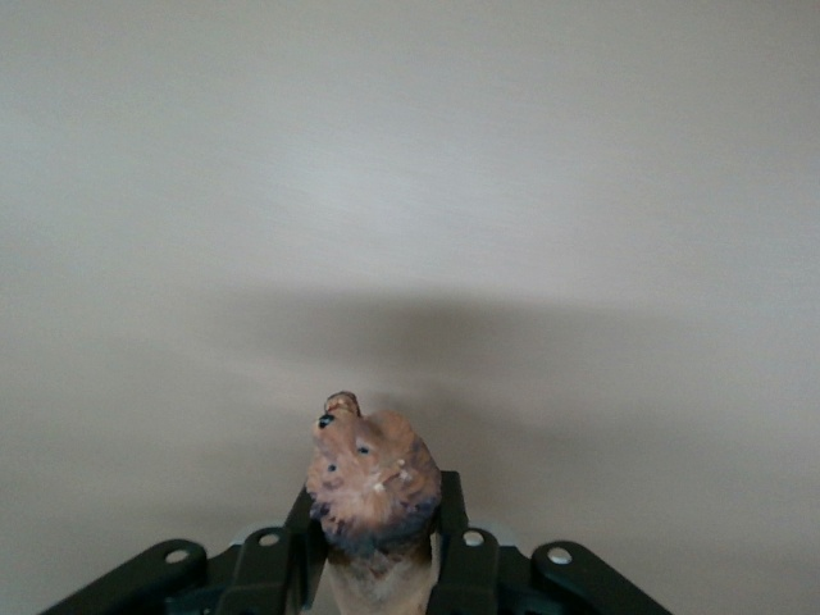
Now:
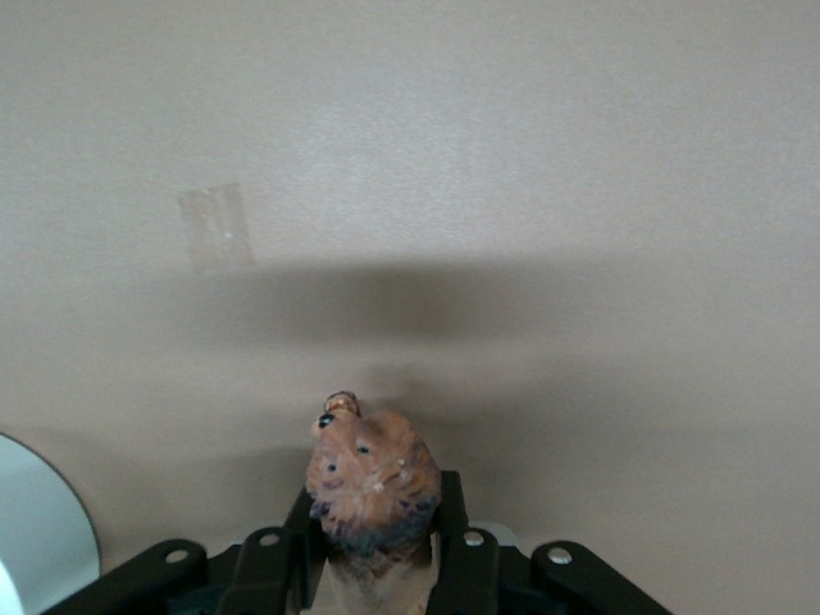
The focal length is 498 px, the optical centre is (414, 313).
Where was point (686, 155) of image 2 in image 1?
[294, 207]
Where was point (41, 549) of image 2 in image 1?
out of view
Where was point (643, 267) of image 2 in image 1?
[255, 289]
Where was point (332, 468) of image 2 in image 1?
moved
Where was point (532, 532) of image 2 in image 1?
[152, 489]
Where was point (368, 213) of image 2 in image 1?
[47, 208]
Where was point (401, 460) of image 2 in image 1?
moved
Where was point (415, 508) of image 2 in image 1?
moved
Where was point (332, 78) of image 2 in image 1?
[29, 99]
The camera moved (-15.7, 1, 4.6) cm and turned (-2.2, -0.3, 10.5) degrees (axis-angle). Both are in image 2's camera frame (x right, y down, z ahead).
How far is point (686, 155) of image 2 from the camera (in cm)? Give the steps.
Match in image 1: (294, 207)
Lens distortion: small
With the camera's turn undone = (294, 207) rotated by (2.2, 0.3, -10.5) degrees = (277, 211)
Disparity in x = 277 − 686 = -409 px
Pixels from centre = 277 − 414 = -137 px
Depth = (focal length × move right − pixels from centre × move ahead) ÷ disparity = (498 × (-15.7) − (-137) × 4.6) ÷ (-409) = (-7818.6 − (-630.2)) ÷ (-409) = -7188.4 ÷ (-409) = 17.6 cm
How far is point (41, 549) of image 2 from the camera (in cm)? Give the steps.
Match in image 1: out of view, so can't triangulate
Estimated depth ≈ 17.4 cm
